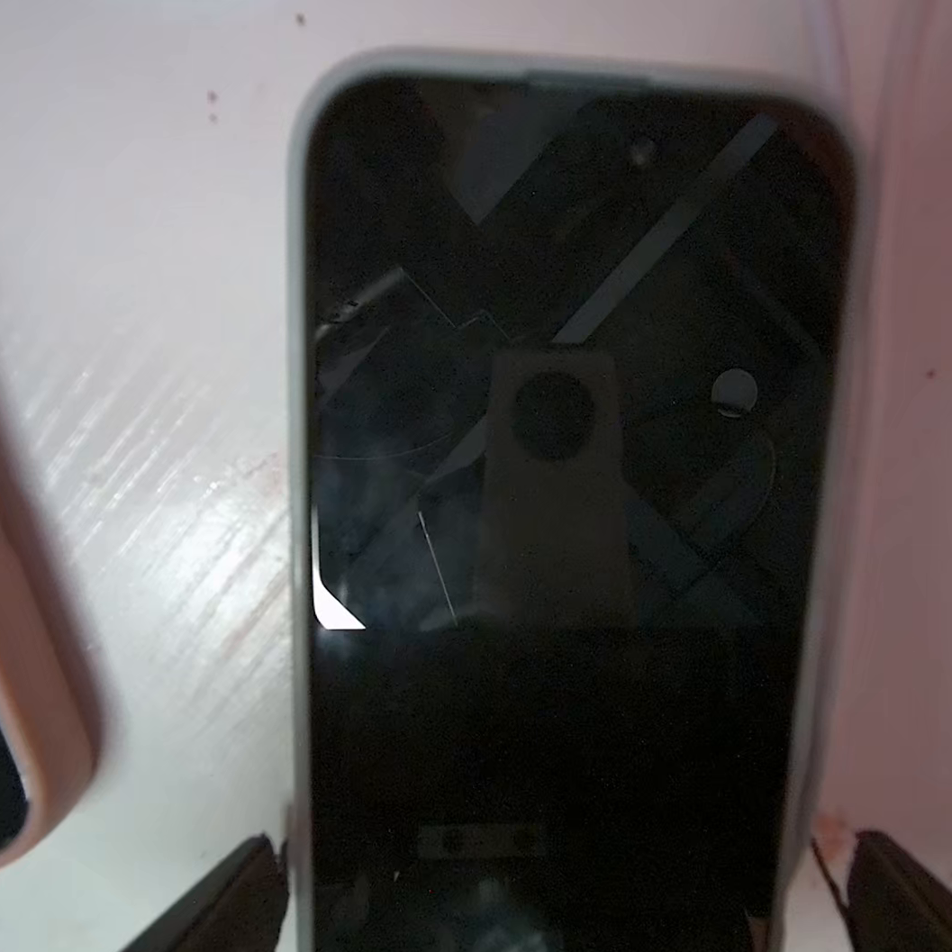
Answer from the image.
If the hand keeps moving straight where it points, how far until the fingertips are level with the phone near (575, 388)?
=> 2.1 centimeters.
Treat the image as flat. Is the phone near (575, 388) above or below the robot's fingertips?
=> Above.
